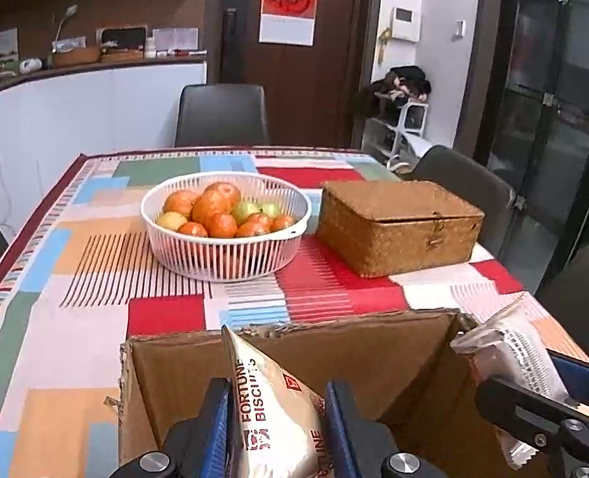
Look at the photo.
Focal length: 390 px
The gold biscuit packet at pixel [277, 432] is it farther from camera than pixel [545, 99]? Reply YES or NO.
NO
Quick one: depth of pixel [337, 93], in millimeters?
2400 millimeters
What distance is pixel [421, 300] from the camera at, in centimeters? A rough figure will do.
52 centimeters
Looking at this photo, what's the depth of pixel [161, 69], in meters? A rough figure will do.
1.66 meters
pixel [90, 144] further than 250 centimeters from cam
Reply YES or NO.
NO
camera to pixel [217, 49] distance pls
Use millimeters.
2012 millimeters
